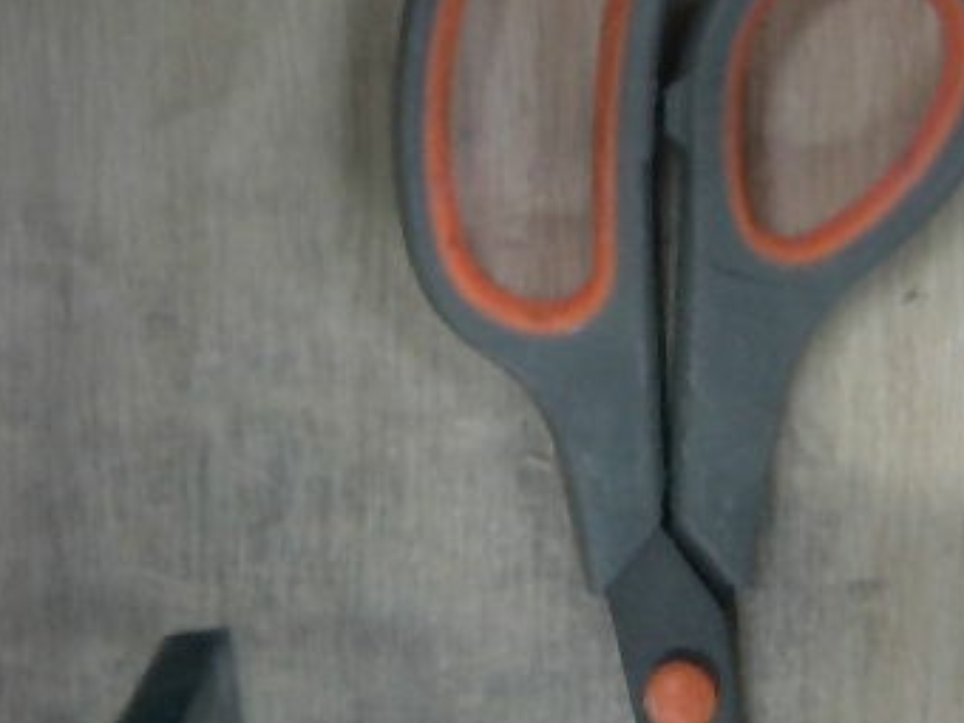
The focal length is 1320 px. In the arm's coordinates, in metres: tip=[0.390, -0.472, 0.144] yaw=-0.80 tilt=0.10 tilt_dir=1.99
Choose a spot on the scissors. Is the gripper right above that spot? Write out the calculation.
Scissors: pixel (642, 350)
Where the gripper would land: (634, 597)
Offset right in the picture ≈ 0.002 m
Offset up in the picture ≈ 0.035 m
Picture right, in the arm's axes = (cos(yaw), sin(yaw)) = (cos(-0.80), sin(-0.80)) = (0.697, -0.717)
Picture up, in the arm's axes = (-sin(yaw), cos(yaw)) = (0.717, 0.697)
Move = offset right · picture right + offset up · picture up = 0.002 · (0.697, -0.717) + 0.035 · (0.717, 0.697) = (0.026, 0.023) m
Goal = tip + move = (0.390, -0.472) + (0.026, 0.023) = (0.416, -0.449) m
Distance to move = √(0.026² + 0.023²) = 0.035 m
Lined up (within 0.02 m)? 0.035 ≥ 0.02, so no
